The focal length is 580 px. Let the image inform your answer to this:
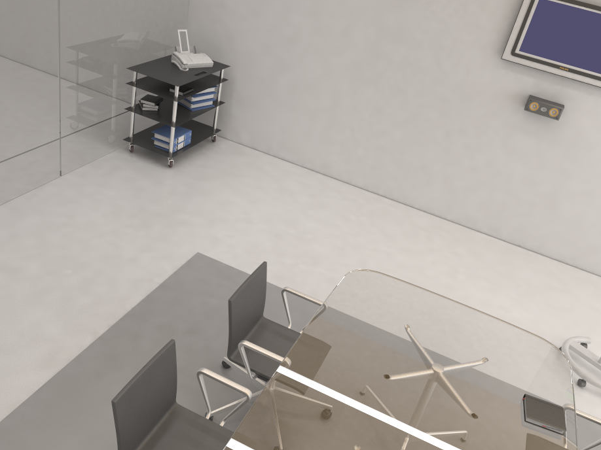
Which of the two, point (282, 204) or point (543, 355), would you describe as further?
point (282, 204)

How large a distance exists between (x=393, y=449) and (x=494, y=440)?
0.50 m

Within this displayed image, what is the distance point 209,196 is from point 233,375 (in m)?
2.20

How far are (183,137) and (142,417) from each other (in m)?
3.69

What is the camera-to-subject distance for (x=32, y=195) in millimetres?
4774

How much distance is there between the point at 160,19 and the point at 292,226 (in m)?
2.44

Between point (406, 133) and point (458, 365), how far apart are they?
126 inches

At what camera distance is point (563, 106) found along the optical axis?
5.02 meters

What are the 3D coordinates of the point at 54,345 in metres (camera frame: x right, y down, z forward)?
(-1.48, 0.72, 3.48)

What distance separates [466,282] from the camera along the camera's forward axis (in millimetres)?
5002

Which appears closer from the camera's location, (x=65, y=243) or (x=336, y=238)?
(x=65, y=243)

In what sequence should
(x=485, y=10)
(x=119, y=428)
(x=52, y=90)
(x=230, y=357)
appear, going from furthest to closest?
(x=485, y=10) → (x=52, y=90) → (x=230, y=357) → (x=119, y=428)

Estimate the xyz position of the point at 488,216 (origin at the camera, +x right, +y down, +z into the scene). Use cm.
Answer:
(185, -9, 574)

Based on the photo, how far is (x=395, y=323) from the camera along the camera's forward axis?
3148mm

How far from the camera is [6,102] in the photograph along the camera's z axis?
13.9ft

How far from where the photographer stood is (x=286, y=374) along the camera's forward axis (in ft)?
8.75

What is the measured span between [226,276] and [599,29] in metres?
3.57

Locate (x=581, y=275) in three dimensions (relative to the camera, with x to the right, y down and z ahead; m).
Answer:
(2.65, 0.47, 5.52)

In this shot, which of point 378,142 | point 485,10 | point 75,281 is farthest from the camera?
point 378,142

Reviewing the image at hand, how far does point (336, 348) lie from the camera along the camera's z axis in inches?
114

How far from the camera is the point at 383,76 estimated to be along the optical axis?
5.56 metres

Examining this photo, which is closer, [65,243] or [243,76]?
[65,243]

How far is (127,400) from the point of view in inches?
91.8
